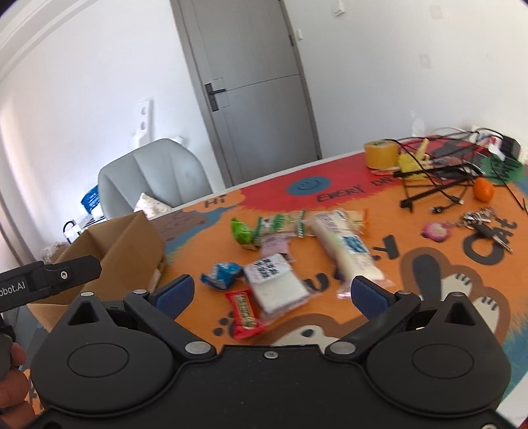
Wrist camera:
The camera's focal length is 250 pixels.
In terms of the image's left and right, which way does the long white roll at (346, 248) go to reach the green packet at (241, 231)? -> Left.
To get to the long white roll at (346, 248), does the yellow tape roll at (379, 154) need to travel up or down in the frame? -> Down.
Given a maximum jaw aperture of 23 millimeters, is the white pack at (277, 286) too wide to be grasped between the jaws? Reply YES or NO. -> YES.
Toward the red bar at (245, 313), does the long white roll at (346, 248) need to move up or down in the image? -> Down.
